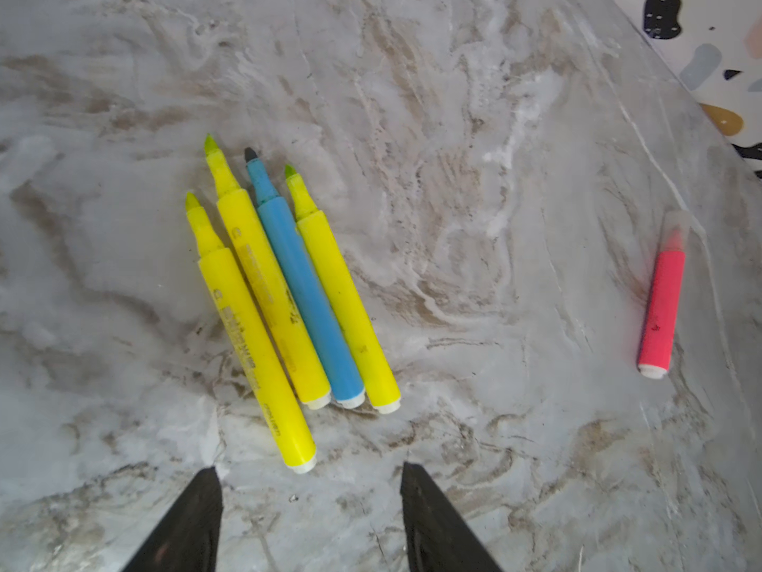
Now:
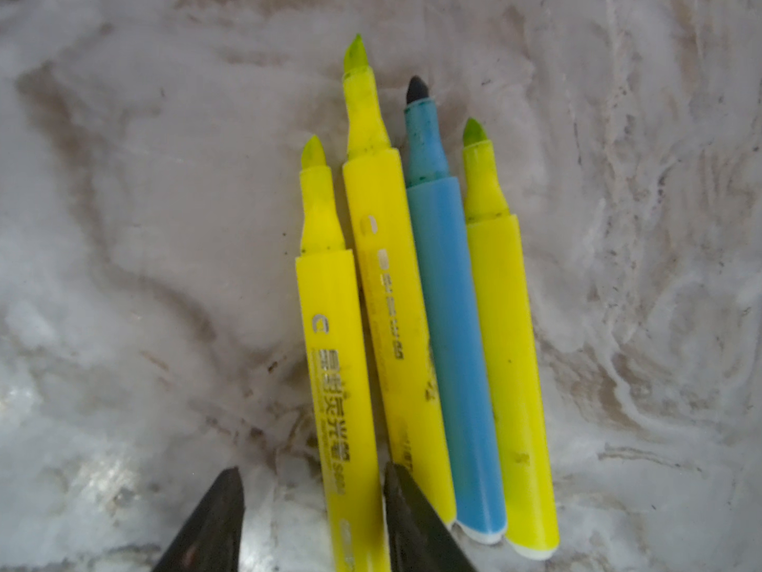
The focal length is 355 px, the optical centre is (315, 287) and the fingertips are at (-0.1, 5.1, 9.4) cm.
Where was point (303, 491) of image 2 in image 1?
[236, 406]
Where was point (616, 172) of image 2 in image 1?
[388, 175]
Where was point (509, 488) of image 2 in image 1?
[361, 369]
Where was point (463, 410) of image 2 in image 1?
[320, 327]
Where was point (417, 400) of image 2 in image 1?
[287, 324]
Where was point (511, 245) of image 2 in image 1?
[324, 227]
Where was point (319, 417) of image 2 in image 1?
[235, 352]
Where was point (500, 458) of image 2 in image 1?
[350, 352]
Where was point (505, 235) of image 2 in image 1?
[319, 223]
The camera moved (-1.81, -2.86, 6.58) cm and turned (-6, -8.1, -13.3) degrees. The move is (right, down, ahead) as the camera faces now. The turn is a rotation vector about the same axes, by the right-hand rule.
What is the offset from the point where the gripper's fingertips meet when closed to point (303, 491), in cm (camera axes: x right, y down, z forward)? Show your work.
In image 1: (236, 406)
Lens distortion: small
Without the rotation = (236, 406) rotated by (6, 8.1, 13.3) degrees = (269, 349)
Parallax in y = 349 - 491 = -142 px
Pixels from centre = 349 - 287 = 62 px
Depth = (focal length * move down - pixels from centre * move ahead) / parallax = (355 * (-2.86) - 62 * 6.58) / (-142) = (-1015.3 - 407.96) / (-142) = -1423.26 / (-142) = 10.0 cm
Right of the camera ~ -0.3 cm
Down from the camera ~ 5.3 cm
Offset = (right, down, depth) - fingertips = (-0.3, 5.3, 10.0) - (-0.1, 5.1, 9.4) = (-0.2, 0.2, 0.6) cm
Between the fingers? yes
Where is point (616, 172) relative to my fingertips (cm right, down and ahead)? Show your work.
In image 1: (388, 175)
Lens distortion: small
Without the rotation = (388, 175) rotated by (6, 8.1, 13.3) degrees = (477, 154)
Parallax in x = 477 - 616 = -139 px
Pixels from centre = 477 - 315 = 162 px
Depth = (focal length * move right - pixels from centre * move ahead) / parallax = (355 * (-1.81) - 162 * 6.58) / (-139) = (-642.55 - 1065.96) / (-139) = -1708.51 / (-139) = 12.3 cm
Right of the camera ~ 10.5 cm
Down from the camera ~ -3.7 cm
Offset = (right, down, depth) - fingertips = (10.5, -3.7, 12.3) - (-0.1, 5.1, 9.4) = (10.6, -8.8, 2.9) cm
Between the fingers? no
